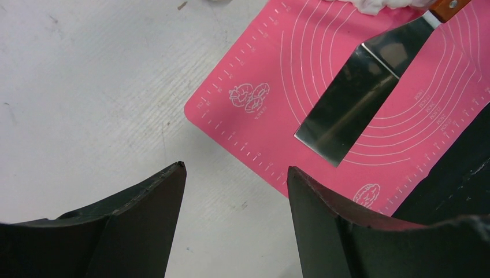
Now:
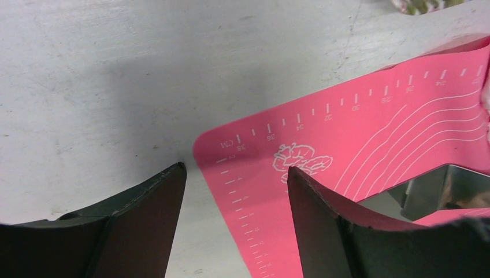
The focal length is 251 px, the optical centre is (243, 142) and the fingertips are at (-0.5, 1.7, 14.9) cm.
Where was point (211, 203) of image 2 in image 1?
[216, 145]
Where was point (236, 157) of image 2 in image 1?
[210, 109]
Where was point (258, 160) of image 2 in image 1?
[223, 105]
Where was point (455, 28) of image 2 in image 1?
out of view
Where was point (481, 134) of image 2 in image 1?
[350, 11]
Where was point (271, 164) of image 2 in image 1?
[232, 104]
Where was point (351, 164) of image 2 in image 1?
[283, 81]
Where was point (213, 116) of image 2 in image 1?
[183, 93]
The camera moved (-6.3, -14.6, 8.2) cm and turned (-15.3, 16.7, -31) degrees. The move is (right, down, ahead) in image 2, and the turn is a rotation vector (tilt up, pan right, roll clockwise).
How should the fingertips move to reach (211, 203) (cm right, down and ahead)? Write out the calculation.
In image 1: (216, 145)
Lens distortion: small
With the camera's turn undone = (216, 145) rotated by (15.3, -16.7, 31) degrees = (160, 40)
Disparity in y = 40 - 203 = -163 px
Pixels from centre = 40 - 142 = -102 px
Depth = (focal length * move down - pixels from centre * move ahead) / disparity = (251 * (-14.6) - (-102) * 8.2) / (-163) = (-3664.6 - (-836.4)) / (-163) = -2828.2 / (-163) = 17.4 cm
Right of the camera = (x - centre x) * depth / focal length = (211 - 243) * 17.4 / 251 = -2.2 cm
Down from the camera = (y - centre y) * depth / focal length = (203 - 142) * 17.4 / 251 = 4.2 cm
From the fingertips = (right, down, depth) - fingertips = (-2.2, 4.2, 17.4) - (-0.5, 1.7, 14.9) = (-1.7, 2.5, 2.5) cm
Between the fingers? no
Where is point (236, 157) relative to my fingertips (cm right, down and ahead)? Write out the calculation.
In image 1: (210, 109)
Lens distortion: small
With the camera's turn undone = (210, 109) rotated by (15.3, -16.7, 31) degrees = (174, -2)
Disparity in y = -2 - 157 = -159 px
Pixels from centre = -2 - 142 = -144 px
Depth = (focal length * move down - pixels from centre * move ahead) / disparity = (251 * (-14.6) - (-144) * 8.2) / (-159) = (-3664.6 - (-1180.8)) / (-159) = -2483.8 / (-159) = 15.6 cm
Right of the camera = (x - centre x) * depth / focal length = (236 - 243) * 15.6 / 251 = -0.4 cm
Down from the camera = (y - centre y) * depth / focal length = (157 - 142) * 15.6 / 251 = 0.9 cm
From the fingertips = (right, down, depth) - fingertips = (-0.4, 0.9, 15.6) - (-0.5, 1.7, 14.9) = (0.1, -0.8, 0.7) cm
Between the fingers? maybe
